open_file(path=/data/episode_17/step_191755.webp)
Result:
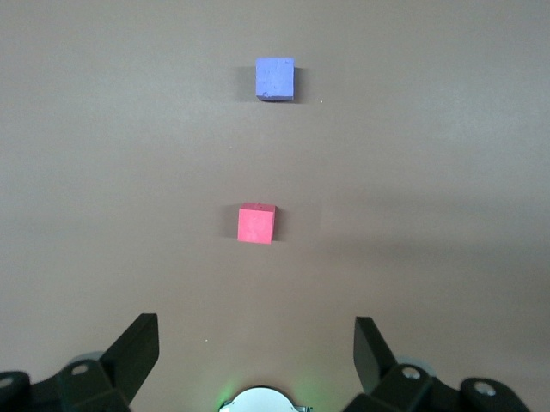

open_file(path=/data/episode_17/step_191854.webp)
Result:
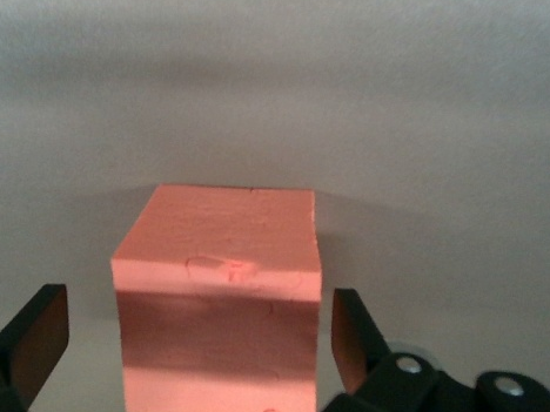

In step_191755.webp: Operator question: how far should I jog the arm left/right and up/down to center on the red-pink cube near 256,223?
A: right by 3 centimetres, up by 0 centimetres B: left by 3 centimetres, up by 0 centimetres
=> B
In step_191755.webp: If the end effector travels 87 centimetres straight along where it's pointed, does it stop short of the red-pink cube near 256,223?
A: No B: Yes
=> A
